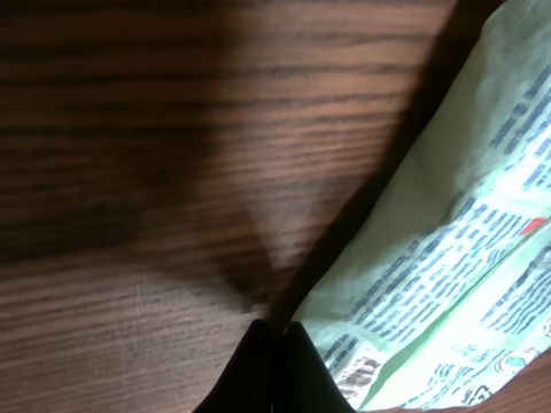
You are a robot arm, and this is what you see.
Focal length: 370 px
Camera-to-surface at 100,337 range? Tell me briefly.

The depth is 93 mm.

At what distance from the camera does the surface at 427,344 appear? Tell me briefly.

Its depth is about 92 mm.

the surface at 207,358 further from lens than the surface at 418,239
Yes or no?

Yes

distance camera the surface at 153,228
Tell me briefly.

Somewhere near 81 mm.

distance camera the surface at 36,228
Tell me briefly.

The depth is 75 mm.

